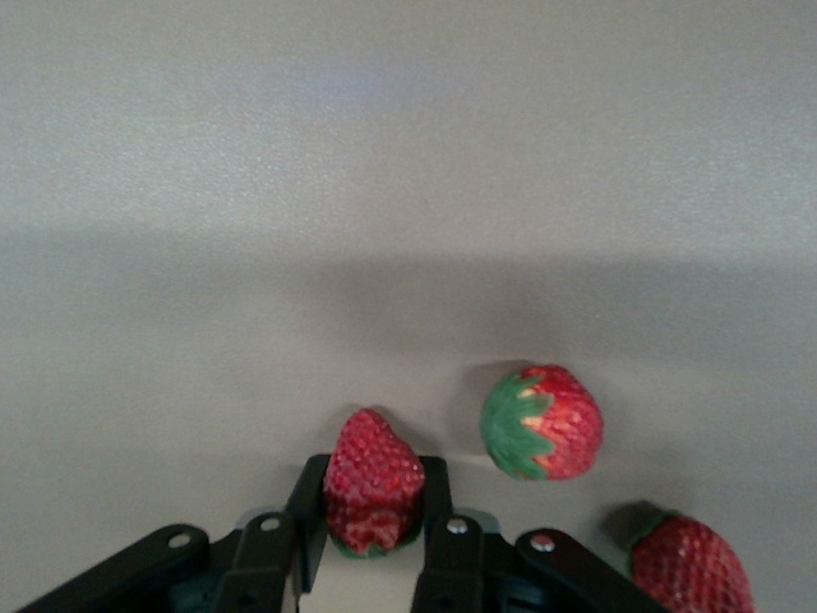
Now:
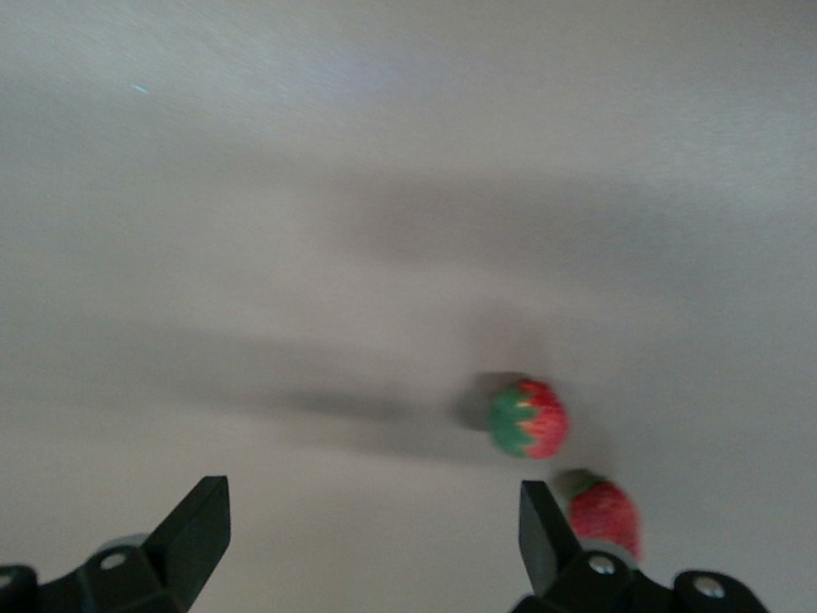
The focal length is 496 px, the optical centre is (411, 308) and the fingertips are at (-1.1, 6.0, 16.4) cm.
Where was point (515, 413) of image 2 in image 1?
[517, 406]
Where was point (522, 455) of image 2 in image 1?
[537, 475]
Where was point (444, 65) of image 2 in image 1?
out of view
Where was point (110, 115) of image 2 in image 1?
out of view
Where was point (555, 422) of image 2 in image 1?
[580, 415]
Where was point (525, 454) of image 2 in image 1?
[540, 472]
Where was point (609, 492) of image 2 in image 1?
[688, 530]
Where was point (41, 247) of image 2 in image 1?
out of view
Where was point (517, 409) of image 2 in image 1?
[519, 401]
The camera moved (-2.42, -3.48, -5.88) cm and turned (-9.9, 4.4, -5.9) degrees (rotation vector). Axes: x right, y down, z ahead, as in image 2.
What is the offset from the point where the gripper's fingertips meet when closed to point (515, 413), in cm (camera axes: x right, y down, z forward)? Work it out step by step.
Match in image 1: (517, 406)
Lens distortion: small
Corrected for the turn = (517, 406) rotated by (9.9, -4.4, 5.9) degrees = (470, 327)
Disparity in y = 327 - 413 = -86 px
Pixels from centre = 327 - 308 = 19 px
Depth = (focal length · move down - pixels from centre · move ahead) / disparity = (496 · (-3.48) - 19 · (-5.88)) / (-86) = (-1726.08 - (-111.72)) / (-86) = -1614.36 / (-86) = 18.8 cm
Right of the camera = (x - centre x) · depth / focal length = (515 - 411) · 18.8 / 496 = 3.9 cm
Down from the camera = (y - centre y) · depth / focal length = (413 - 308) · 18.8 / 496 = 4.0 cm
Offset = (right, down, depth) - fingertips = (3.9, 4.0, 18.8) - (-1.1, 6.0, 16.4) = (5.0, -2.0, 2.4) cm
Between the fingers? no
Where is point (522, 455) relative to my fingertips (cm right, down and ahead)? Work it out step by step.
Match in image 1: (537, 475)
Lens distortion: small
Corrected for the turn = (537, 475) rotated by (9.9, -4.4, 5.9) degrees = (480, 392)
Disparity in y = 392 - 455 = -63 px
Pixels from centre = 392 - 308 = 84 px
Depth = (focal length · move down - pixels from centre · move ahead) / disparity = (496 · (-3.48) - 84 · (-5.88)) / (-63) = (-1726.08 - (-493.92)) / (-63) = -1232.16 / (-63) = 19.6 cm
Right of the camera = (x - centre x) · depth / focal length = (522 - 411) · 19.6 / 496 = 4.4 cm
Down from the camera = (y - centre y) · depth / focal length = (455 - 308) · 19.6 / 496 = 5.8 cm
Offset = (right, down, depth) - fingertips = (4.4, 5.8, 19.6) - (-1.1, 6.0, 16.4) = (5.5, -0.2, 3.2) cm
Between the fingers? no
